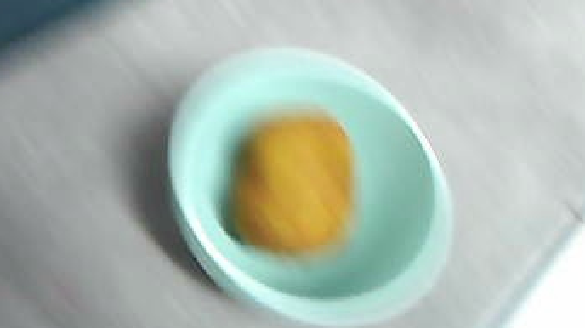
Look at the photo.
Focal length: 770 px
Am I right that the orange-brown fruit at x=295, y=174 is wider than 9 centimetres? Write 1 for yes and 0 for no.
0

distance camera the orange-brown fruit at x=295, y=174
About 33.1 centimetres.

